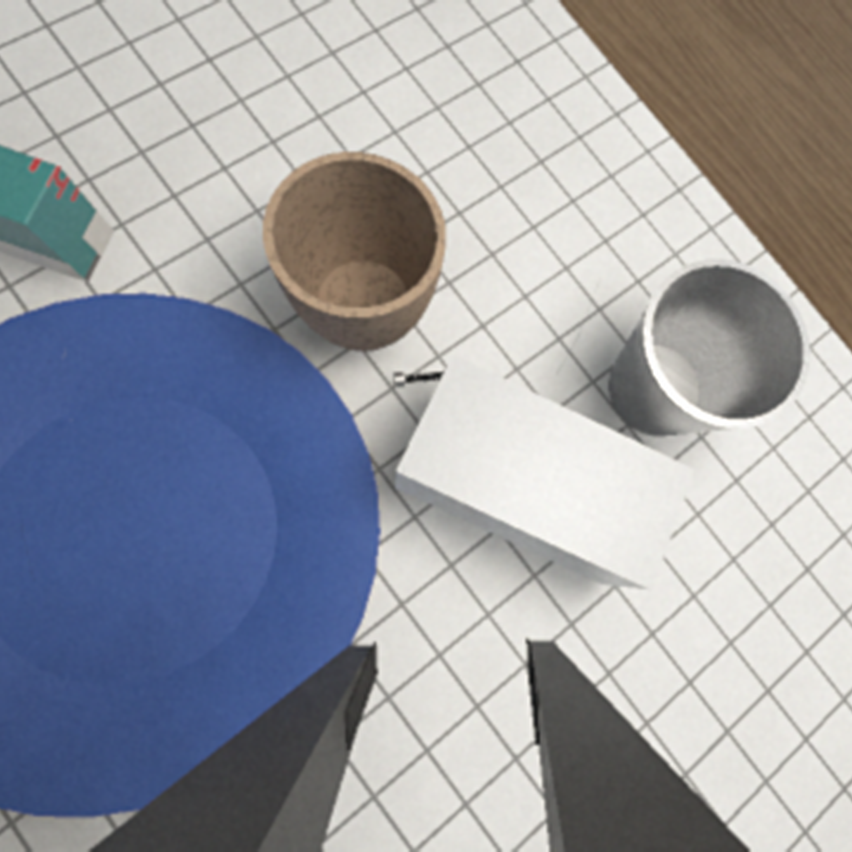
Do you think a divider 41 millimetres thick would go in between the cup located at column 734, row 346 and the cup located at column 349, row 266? Yes
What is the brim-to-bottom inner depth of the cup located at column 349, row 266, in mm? Approximately 69 millimetres
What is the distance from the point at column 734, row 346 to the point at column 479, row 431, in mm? Approximately 137 millimetres
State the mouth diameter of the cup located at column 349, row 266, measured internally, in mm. Approximately 62 millimetres
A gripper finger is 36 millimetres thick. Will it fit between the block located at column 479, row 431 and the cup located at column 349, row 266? No
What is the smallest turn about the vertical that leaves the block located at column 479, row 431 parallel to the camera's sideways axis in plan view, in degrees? Approximately 25°
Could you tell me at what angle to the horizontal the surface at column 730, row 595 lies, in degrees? Approximately 0°
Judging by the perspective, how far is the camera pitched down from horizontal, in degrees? Approximately 78°
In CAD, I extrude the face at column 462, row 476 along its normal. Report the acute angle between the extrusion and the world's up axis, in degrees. Approximately 0°
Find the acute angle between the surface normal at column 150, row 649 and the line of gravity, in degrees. Approximately 0°
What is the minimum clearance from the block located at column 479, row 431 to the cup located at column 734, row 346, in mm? Approximately 17 millimetres
